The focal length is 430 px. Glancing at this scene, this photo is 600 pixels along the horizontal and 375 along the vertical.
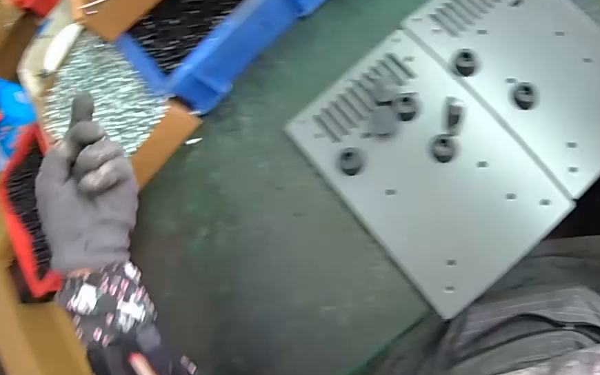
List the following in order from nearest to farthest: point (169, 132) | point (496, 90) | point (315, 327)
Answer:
point (496, 90), point (315, 327), point (169, 132)

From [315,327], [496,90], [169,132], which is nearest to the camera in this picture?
[496,90]

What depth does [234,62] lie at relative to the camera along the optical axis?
0.422 m

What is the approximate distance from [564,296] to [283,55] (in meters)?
0.410

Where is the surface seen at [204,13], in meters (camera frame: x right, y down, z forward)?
(-0.112, -0.196, 0.444)

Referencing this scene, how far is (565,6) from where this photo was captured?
33.5 centimetres

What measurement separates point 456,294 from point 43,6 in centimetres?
67.9

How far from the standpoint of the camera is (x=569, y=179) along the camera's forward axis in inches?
12.22

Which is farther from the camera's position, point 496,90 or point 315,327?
point 315,327

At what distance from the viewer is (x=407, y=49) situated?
37.5 centimetres

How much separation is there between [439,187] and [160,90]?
0.269m

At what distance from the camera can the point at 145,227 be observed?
1.520ft

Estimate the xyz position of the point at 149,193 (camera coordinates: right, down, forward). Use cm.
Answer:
(-17.4, 0.6, 46.7)

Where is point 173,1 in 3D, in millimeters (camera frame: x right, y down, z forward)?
(-149, -212, 438)

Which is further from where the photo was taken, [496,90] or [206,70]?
[206,70]

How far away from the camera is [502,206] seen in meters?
0.327

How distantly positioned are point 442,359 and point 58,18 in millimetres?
702

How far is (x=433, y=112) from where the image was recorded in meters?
0.358

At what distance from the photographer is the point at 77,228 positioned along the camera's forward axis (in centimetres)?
28.8

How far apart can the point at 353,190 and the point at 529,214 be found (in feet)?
0.509

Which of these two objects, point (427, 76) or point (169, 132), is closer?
point (427, 76)

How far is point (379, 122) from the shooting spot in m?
0.371

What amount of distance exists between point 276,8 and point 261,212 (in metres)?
0.202
